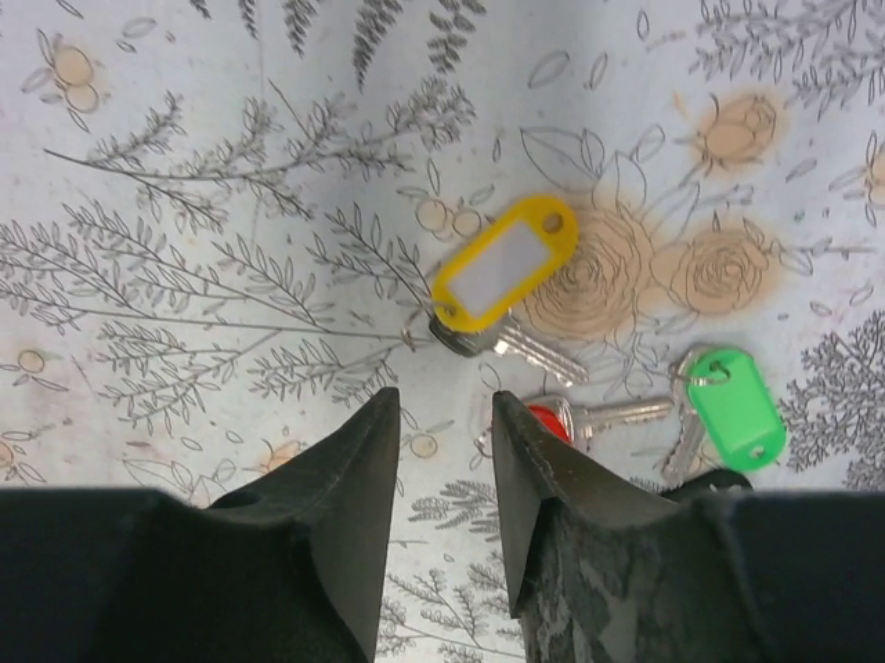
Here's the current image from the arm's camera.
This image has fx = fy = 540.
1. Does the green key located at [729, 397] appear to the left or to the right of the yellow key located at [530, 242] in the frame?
right
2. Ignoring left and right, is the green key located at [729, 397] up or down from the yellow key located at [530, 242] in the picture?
down
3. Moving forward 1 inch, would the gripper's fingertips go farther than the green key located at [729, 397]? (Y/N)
Y
